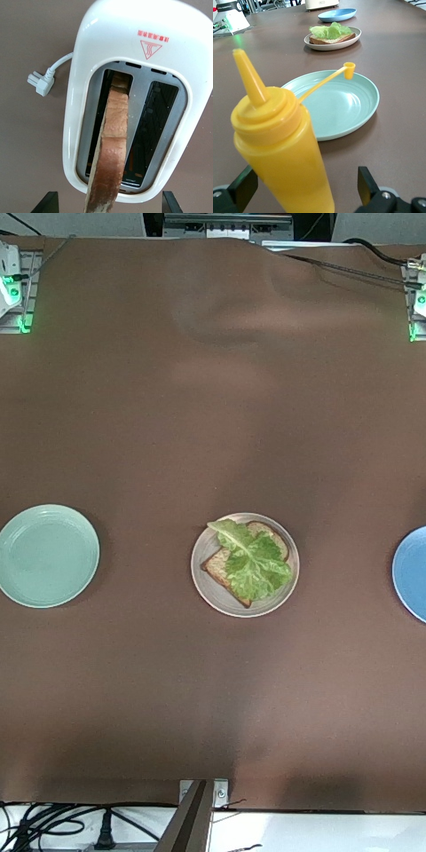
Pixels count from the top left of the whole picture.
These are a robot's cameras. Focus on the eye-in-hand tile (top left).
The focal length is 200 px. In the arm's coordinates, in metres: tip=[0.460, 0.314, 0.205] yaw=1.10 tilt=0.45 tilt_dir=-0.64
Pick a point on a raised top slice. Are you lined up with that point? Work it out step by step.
Raised top slice: pixel (108, 162)
Spot straight below the gripper: (110, 197)
Gap right in the image ≈ 0.002 m
Gap up in the image ≈ 0.049 m
Image right, in the arm's axes = (cos(yaw), sin(yaw)) = (cos(1.10), sin(1.10)) = (0.454, 0.891)
Image up, in the arm's axes = (-sin(yaw), cos(yaw)) = (-0.891, 0.454)
Move = gap right · image right + gap up · image up = 0.002 · (0.454, 0.891) + 0.049 · (-0.891, 0.454) = (-0.043, 0.024) m
Goal = tip + move = (0.460, 0.314) + (-0.043, 0.024) = (0.417, 0.338) m
Distance to move = √((-0.043)² + 0.024²) = 0.049 m
Lined up (within 0.02 m)? 0.049 ≥ 0.02, so no
